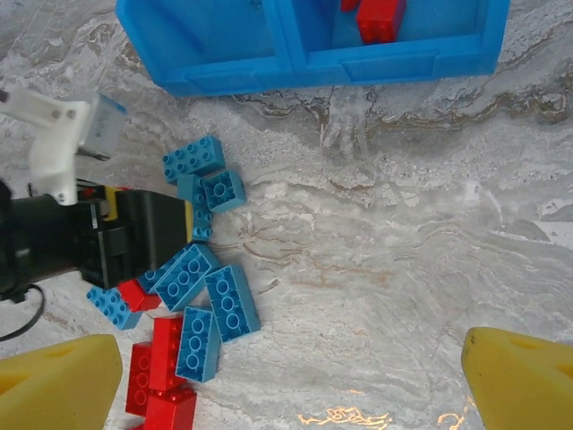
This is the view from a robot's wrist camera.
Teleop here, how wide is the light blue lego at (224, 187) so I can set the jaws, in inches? 1.4 inches
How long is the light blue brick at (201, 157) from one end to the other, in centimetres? 6.5 centimetres
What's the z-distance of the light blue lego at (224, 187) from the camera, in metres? 0.344 metres
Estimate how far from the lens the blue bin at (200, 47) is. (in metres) 0.389 metres
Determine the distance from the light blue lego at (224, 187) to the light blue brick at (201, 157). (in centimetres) 4.1 centimetres
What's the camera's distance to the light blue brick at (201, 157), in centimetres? 35.3 centimetres
